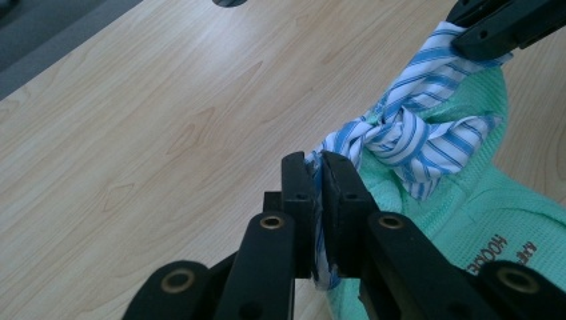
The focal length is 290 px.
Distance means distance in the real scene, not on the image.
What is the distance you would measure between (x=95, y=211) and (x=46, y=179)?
6.2 cm

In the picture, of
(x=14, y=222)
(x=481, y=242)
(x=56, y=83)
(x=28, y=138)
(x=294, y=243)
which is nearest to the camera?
(x=294, y=243)

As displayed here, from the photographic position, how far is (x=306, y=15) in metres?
0.32

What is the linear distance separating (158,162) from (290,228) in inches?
8.60

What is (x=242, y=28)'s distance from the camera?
1.052 ft

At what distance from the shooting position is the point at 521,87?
0.27m

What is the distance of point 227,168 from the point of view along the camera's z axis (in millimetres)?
249

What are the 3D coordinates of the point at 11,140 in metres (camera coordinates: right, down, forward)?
(-0.258, -0.019, 0.273)

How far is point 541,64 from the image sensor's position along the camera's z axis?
27.5 centimetres

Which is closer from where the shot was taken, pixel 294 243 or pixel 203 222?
pixel 294 243

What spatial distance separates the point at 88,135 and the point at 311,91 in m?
0.21

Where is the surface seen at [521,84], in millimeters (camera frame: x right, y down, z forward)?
(222, -71, 268)

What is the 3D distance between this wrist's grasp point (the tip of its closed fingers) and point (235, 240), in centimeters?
13.0

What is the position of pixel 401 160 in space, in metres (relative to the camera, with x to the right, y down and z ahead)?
(0.044, 0.000, 0.107)

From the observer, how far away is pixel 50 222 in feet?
0.78

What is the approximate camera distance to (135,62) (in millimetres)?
308

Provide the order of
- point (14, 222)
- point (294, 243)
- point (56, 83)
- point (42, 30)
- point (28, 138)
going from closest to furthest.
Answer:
point (294, 243)
point (14, 222)
point (28, 138)
point (56, 83)
point (42, 30)

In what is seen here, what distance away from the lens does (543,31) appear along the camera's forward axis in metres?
0.11

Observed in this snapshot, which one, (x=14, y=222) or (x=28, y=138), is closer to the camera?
(x=14, y=222)

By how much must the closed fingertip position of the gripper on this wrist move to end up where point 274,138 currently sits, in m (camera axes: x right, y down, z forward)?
(-0.018, -0.027, 0.145)

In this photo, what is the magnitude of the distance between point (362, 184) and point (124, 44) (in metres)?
0.34

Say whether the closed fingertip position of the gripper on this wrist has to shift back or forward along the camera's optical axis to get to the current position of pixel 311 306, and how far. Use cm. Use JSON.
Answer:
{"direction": "forward", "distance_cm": 8.7}

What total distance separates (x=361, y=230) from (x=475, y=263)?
180mm

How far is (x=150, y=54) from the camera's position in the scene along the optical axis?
1.023ft

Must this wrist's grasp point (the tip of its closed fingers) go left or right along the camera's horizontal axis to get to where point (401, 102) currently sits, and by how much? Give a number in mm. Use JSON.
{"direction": "right", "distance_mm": 33}

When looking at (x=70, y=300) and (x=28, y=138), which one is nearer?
(x=70, y=300)

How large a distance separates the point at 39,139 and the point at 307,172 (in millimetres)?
300
